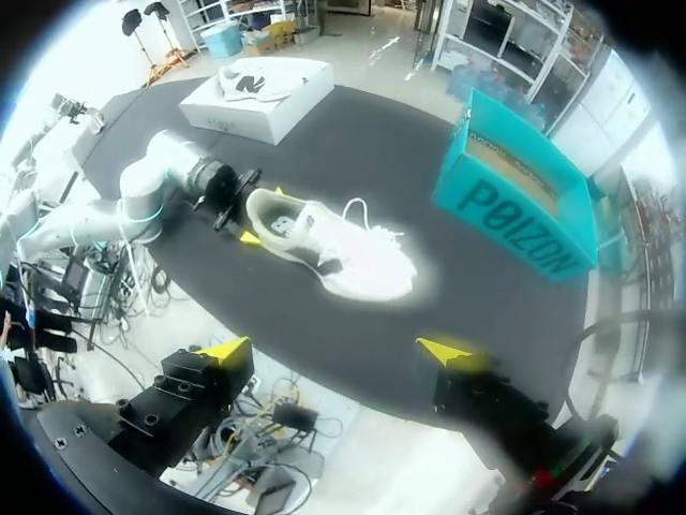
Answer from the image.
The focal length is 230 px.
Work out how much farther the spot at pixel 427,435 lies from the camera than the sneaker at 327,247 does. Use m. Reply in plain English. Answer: It's 0.569 m deeper.
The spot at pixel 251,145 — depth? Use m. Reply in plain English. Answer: Looks like 0.483 m.
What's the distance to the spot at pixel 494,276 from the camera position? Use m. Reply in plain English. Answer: Its depth is about 0.382 m.
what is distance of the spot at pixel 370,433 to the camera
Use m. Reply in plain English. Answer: Roughly 0.896 m.
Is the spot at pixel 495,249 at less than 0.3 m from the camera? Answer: no
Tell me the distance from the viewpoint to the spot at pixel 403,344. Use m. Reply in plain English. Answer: About 0.357 m.
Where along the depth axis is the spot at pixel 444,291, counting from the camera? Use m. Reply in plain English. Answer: That's 0.379 m.
